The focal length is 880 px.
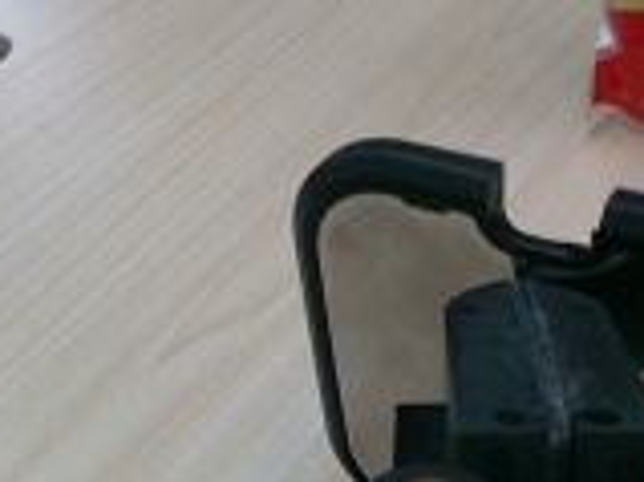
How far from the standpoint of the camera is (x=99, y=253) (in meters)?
0.358

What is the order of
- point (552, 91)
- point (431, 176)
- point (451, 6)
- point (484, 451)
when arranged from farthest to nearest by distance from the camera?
point (451, 6), point (552, 91), point (431, 176), point (484, 451)

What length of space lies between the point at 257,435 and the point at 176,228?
0.364 feet

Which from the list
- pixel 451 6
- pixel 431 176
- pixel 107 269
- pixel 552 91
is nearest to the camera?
pixel 431 176

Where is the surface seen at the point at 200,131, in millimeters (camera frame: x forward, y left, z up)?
(409, 53, 48)

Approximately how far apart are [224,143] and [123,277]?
85mm

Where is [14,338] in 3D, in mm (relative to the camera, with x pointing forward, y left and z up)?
(332, 109, -35)

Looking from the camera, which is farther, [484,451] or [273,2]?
[273,2]

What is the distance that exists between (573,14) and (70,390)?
29.5 centimetres

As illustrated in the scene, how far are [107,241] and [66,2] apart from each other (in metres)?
0.217

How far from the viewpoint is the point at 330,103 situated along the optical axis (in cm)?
41.0

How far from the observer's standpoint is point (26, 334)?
332 millimetres

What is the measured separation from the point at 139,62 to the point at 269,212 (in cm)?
14.6

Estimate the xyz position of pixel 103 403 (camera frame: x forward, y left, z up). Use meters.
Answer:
(0.302, 0.071, -0.054)

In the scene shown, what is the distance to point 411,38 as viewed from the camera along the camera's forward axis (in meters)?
0.440

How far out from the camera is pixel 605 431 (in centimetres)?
7.5

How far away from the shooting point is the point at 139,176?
39.1 centimetres

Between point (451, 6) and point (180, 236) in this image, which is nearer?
point (180, 236)

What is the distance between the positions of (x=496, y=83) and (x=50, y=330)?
0.216 metres

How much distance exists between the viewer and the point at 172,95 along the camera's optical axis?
0.436m

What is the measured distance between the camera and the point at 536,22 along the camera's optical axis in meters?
0.433

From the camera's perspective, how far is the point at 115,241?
36.2 centimetres

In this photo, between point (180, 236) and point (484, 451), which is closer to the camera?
point (484, 451)
